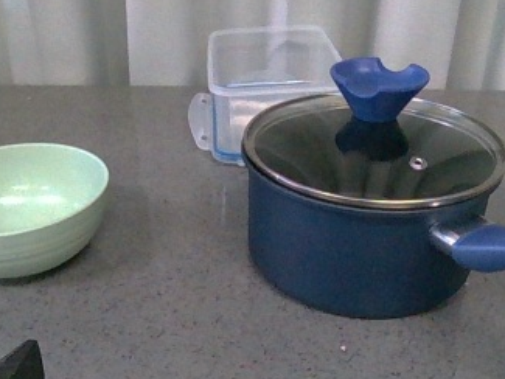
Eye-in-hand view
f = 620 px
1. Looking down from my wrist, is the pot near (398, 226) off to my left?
No
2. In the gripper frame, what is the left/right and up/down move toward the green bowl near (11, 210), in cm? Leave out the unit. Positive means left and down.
18.5, 16.8
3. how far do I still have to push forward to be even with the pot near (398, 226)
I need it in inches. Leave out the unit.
8.8
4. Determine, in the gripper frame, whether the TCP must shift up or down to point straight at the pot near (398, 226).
down
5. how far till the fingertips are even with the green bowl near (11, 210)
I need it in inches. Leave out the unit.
13.7
